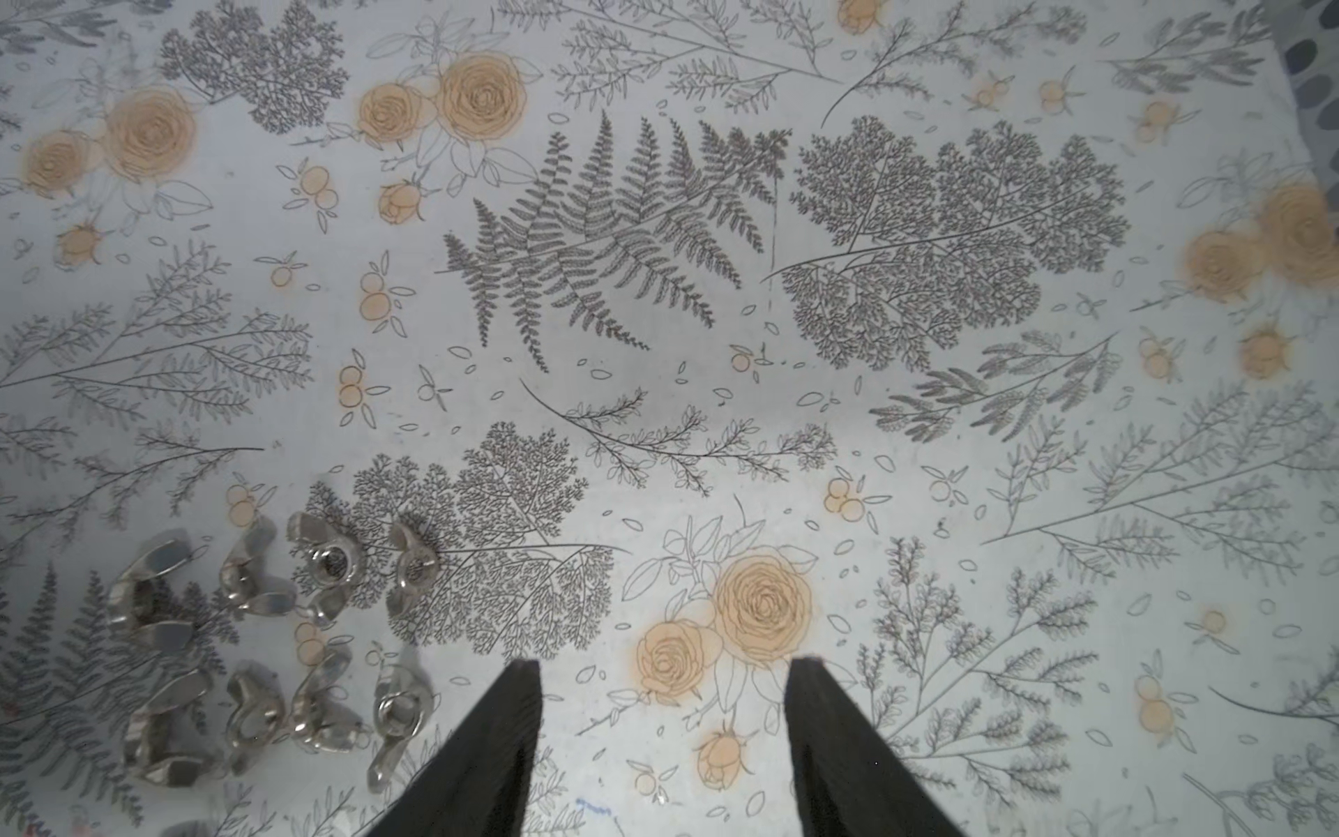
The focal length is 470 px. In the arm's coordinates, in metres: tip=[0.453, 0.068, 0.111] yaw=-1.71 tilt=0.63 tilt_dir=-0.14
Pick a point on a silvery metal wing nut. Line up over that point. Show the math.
Silvery metal wing nut: at (137, 620)
Spot straight below the gripper: (666, 598)
Offset right in the picture ≈ -0.196 m
Offset up in the picture ≈ -0.007 m
Picture right, in the arm's axes = (cos(yaw), sin(yaw)) = (cos(-1.71), sin(-1.71)) = (-0.139, -0.990)
Picture up, in the arm's axes = (-sin(yaw), cos(yaw)) = (0.990, -0.139)
Move = offset right × picture right + offset up × picture up = -0.196 × (-0.139, -0.990) + (-0.007) × (0.990, -0.139) = (0.020, 0.195) m
New position = tip + move = (0.453, 0.068) + (0.020, 0.195) = (0.473, 0.263) m
Length of the move = √(0.020² + 0.195²) = 0.196 m
Lined up already (within 0.02 m)? 0.196 ≥ 0.02, so no
